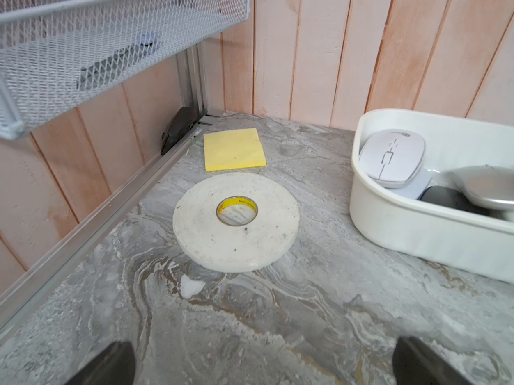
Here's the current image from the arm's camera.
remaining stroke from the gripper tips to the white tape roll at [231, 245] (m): 0.134
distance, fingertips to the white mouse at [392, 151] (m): 0.244
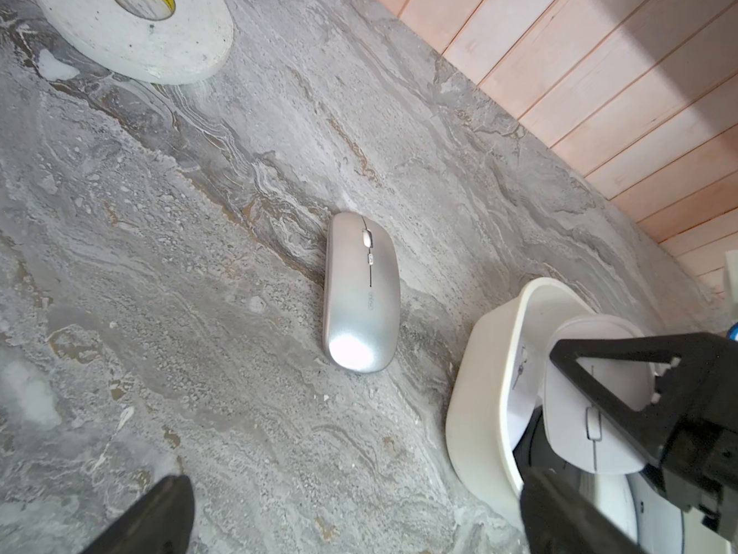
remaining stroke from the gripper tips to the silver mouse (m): 0.153
